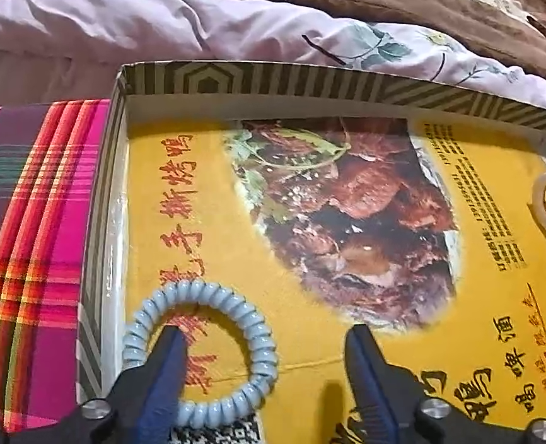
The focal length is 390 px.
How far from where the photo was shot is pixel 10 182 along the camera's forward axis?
16.2 cm

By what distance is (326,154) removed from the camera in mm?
202

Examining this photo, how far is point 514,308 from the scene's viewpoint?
0.164m

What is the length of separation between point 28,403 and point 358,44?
466 mm

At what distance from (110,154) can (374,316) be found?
4.98 inches

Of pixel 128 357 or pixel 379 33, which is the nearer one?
pixel 128 357

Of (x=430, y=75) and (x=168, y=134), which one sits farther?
(x=430, y=75)

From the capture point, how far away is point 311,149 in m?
0.203

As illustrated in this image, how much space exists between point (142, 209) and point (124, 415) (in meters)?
0.104

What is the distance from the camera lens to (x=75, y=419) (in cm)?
7.0

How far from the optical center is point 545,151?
26.2 centimetres

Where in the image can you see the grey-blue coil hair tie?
(200, 352)

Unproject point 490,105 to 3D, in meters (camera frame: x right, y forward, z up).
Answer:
(0.153, 0.234, 0.083)

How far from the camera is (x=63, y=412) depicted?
0.110 meters

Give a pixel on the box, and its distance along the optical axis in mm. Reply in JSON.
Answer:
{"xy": [273, 83], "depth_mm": 200}

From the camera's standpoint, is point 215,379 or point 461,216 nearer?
point 215,379

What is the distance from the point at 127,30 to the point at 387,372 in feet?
1.451

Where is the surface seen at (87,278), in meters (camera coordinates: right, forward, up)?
(-0.057, 0.108, -0.017)

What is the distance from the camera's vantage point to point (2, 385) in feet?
0.358
